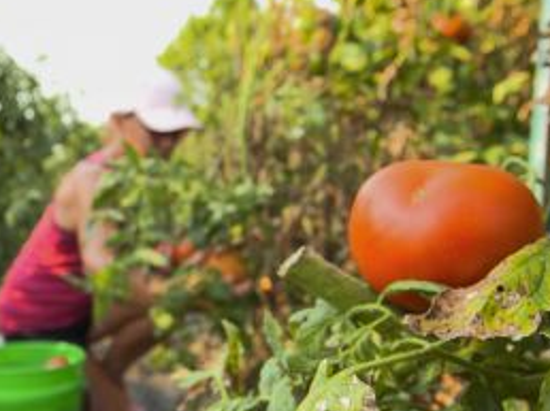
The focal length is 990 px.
Measured side to side, is the white cap larger than 0.42 ft?
=> Yep.
